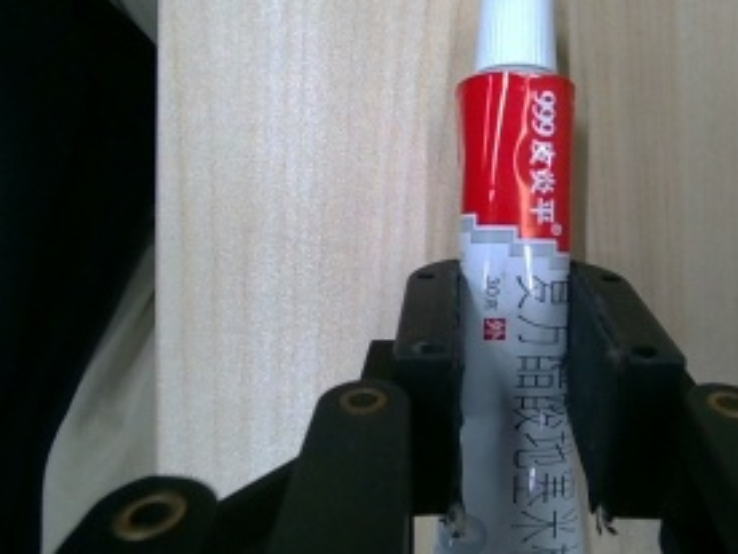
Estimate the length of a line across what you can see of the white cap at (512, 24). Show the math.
Actual size: about 1.1 cm
Opposite edges: (479, 24), (552, 24)
Apparent size = 552 - 479 = 73 px
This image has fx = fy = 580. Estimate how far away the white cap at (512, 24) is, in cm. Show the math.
Depth = focal length * actual size / apparent size = 580 * 1.1 / 73 = 8.7 cm
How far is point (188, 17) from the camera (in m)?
0.12
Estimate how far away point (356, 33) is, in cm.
12.0
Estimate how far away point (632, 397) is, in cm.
6.7
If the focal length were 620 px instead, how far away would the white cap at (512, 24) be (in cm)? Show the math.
Depth = focal length * actual size / apparent size = 620 * 1.1 / 73 = 9.3 cm
